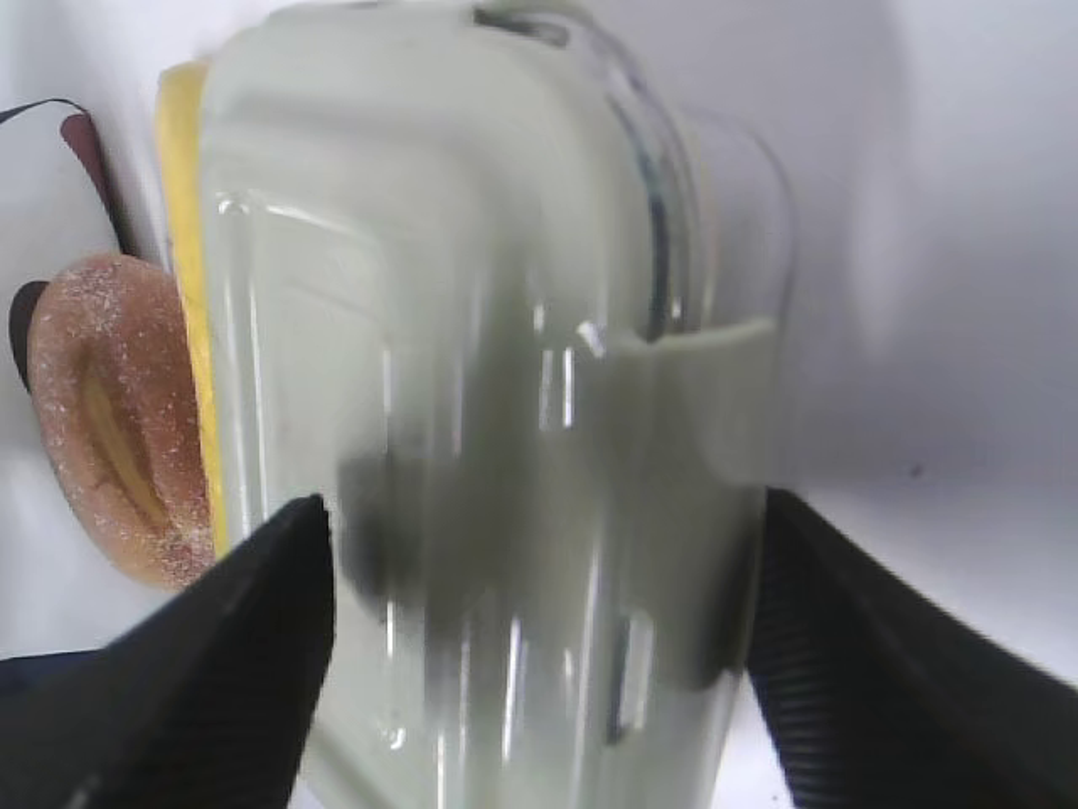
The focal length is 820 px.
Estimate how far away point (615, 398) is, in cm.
8.4
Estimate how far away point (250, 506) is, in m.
0.15
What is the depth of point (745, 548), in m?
0.10
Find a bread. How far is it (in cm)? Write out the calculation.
Location: (110, 366)
Endpoints: (92, 258), (140, 580)
Span in pixels = √((140 − 92)² + (580 − 258)²) = 326 px
Real span ≈ 10.6 cm
Distance = focal length × real span ÷ span in pixels = 820 × 10.6 ÷ 326 = 26.7 cm
